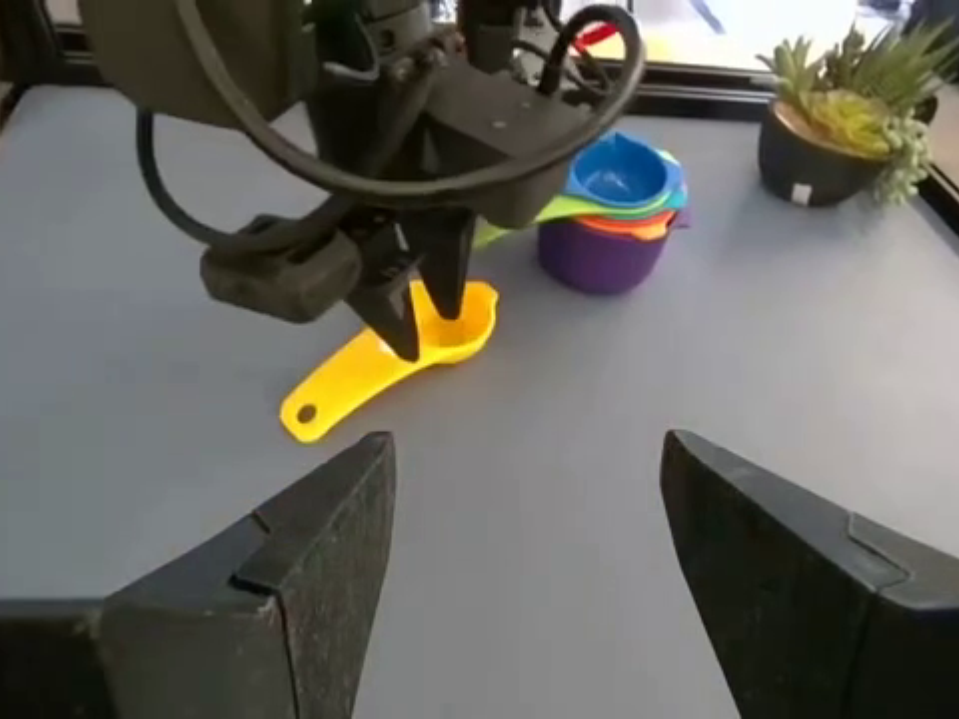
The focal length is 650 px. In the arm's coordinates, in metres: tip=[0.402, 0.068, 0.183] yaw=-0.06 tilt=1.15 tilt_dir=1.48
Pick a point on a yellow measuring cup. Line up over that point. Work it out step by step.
Yellow measuring cup: at (364, 368)
Going straight down, the gripper lands: below the image
Gap right in the image: about -0.063 m
Gap up in the image: about 0.172 m
Image right, in the arm's axes = (cos(yaw), sin(yaw)) = (cos(-0.06), sin(-0.06)) = (0.998, -0.060)
Image up, in the arm's axes = (-sin(yaw), cos(yaw)) = (0.060, 0.998)
Move = gap right * image right + gap up * image up = -0.063 * (0.998, -0.060) + 0.172 * (0.060, 0.998) = (-0.053, 0.175) m
Target = tip + move = (0.402, 0.068) + (-0.053, 0.175) = (0.349, 0.243) m
Distance to move = sqrt((-0.053)^2 + 0.175^2) = 0.183 m
Already lined up (within 0.02 m)? 0.183 >= 0.02, so no
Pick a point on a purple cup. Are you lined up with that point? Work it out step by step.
Purple cup: at (600, 262)
Going straight down, the gripper lands: below the image
Gap right in the image: about 0.067 m
Gap up in the image: about 0.256 m
Image right, in the arm's axes = (cos(yaw), sin(yaw)) = (cos(-0.06), sin(-0.06)) = (0.998, -0.060)
Image up, in the arm's axes = (-sin(yaw), cos(yaw)) = (0.060, 0.998)
Move = gap right * image right + gap up * image up = 0.067 * (0.998, -0.060) + 0.256 * (0.060, 0.998) = (0.082, 0.251) m
Target = tip + move = (0.402, 0.068) + (0.082, 0.251) = (0.484, 0.319) m
Distance to move = sqrt(0.082^2 + 0.251^2) = 0.264 m
Lined up (within 0.02 m)? 0.264 >= 0.02, so no
